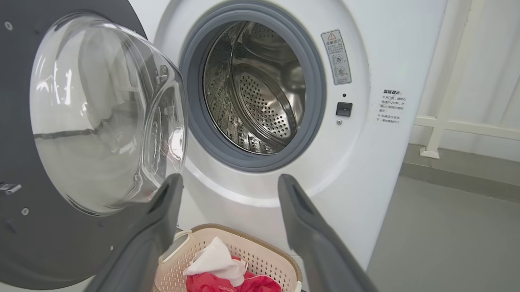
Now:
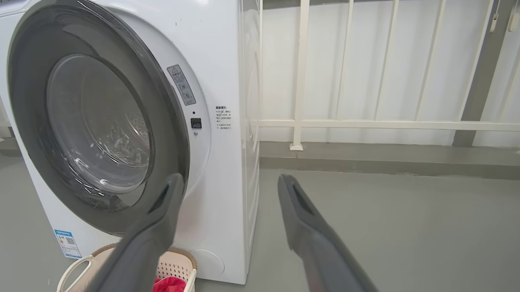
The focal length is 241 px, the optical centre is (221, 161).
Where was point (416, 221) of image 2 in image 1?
out of view
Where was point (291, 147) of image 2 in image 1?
[423, 152]
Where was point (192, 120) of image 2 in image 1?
[339, 104]
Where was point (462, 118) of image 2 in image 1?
out of view
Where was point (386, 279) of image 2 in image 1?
out of view
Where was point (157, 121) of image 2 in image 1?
[307, 101]
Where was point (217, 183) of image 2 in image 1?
[353, 190]
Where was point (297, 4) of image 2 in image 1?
out of view
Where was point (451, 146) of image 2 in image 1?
out of view
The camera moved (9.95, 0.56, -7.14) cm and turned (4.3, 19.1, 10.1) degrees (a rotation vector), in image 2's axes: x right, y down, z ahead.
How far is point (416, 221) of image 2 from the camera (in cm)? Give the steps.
Same point in image 1: out of view, so can't triangulate
Depth by eye ≈ 86.7 cm
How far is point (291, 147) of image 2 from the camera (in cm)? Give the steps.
Same point in image 1: (423, 152)
Lens distortion: too large to triangulate
Depth by eye ≈ 138.8 cm
